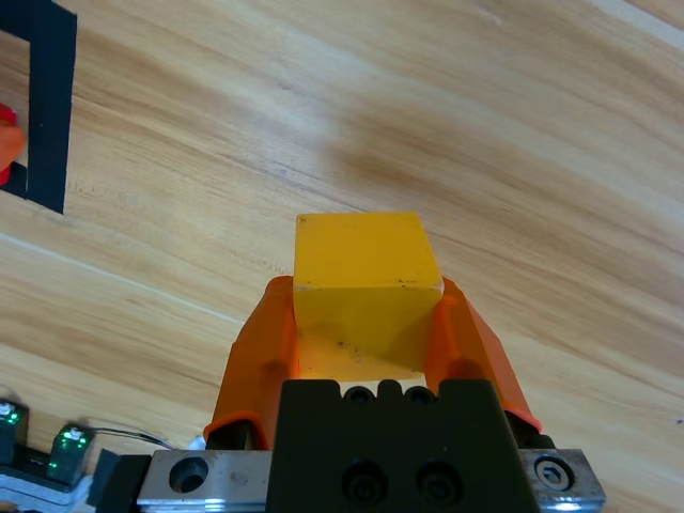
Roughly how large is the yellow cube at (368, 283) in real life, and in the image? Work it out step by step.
True size ≈ 5.6 cm
Edge pixels: (368, 213), (368, 379)
Size in the image = 379 − 213 = 166 px
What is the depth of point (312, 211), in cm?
21.7
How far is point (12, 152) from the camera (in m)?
0.20
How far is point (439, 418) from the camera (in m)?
0.07
